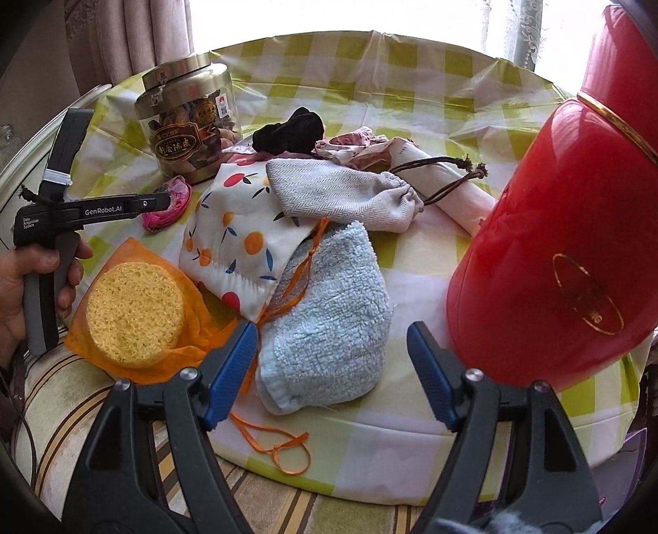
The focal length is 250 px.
closer one? pixel column 206, row 210 / pixel column 394, row 127
pixel column 206, row 210

Are the camera and pixel column 418, row 181 less than 40 centimetres apart? Reply YES or NO.
YES

Tell me the distance from the camera to pixel column 406, row 401. [cm] Just the number.
13.8

Checking: how far is pixel column 138, row 311 from my camera right now (cm)? Just the number.
13.0

At what distance from the camera does pixel column 348, row 285 appear (cm)? Just the number.
14.0

For this image, is pixel column 314, row 455 less than 8 centimetres away from the camera? Reply YES or NO.
NO

need distance pixel column 406, row 401 to pixel column 394, row 127
[cm] Just the number.
38.6

How far apart, point to point, are pixel column 138, row 311 and pixel column 314, row 455 (cm)? Just the number.
14.6

